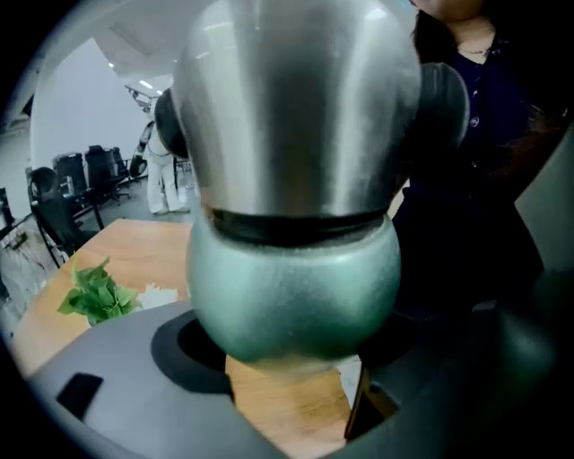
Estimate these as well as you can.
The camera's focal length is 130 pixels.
Tell me how far it is between the point at (354, 126) and the point at (241, 204). Measure in cm.
4.0 centimetres
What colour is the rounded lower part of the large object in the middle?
Pale green
At what distance from the camera does the lid at pixel (300, 117) appear, in cm?
2.8 centimetres
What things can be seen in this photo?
A metal-topped object, a plant, a wooden table, chairs, a person
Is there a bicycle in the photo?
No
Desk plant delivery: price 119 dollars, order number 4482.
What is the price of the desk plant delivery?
The desk plant delivery costs 119 dollars.
